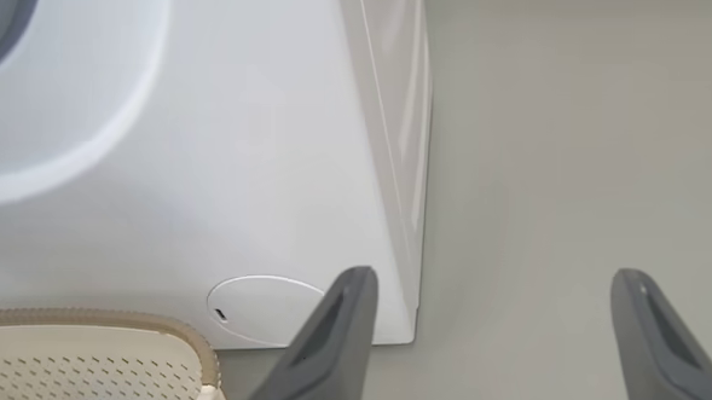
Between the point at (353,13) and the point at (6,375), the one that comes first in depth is the point at (353,13).
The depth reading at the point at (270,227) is 0.408 m.
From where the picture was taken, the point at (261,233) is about 0.413 m away.
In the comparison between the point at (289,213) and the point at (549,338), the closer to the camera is the point at (289,213).
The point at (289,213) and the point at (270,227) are 0.022 m apart.
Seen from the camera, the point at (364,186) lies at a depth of 0.368 m.
